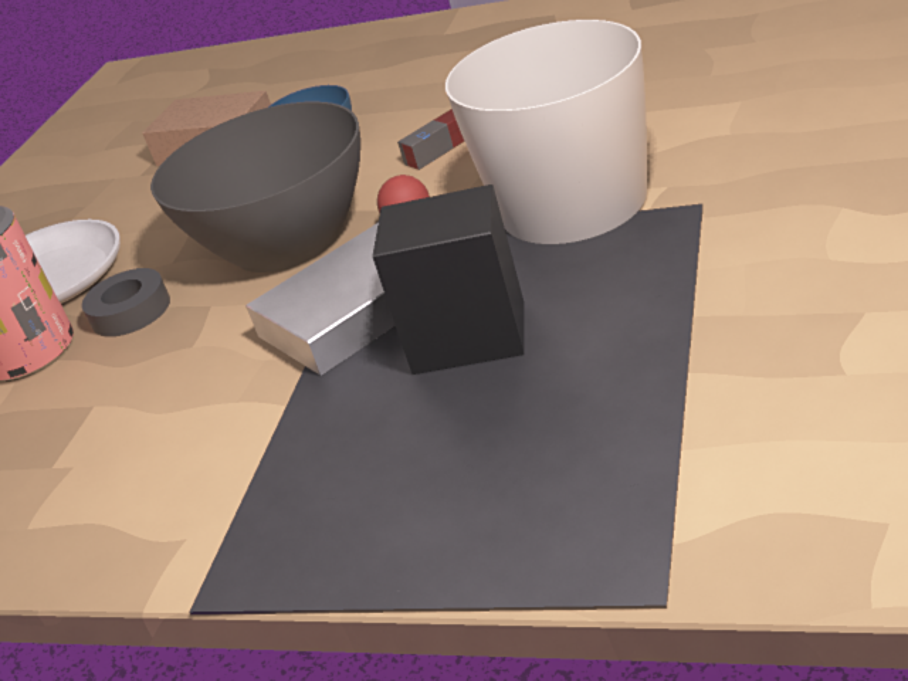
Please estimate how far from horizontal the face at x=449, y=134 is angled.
Approx. 89 degrees

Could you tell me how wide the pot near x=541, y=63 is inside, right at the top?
Approx. 131 mm

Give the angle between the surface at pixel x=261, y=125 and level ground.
Approx. 76 degrees

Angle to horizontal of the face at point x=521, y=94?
Approx. 83 degrees

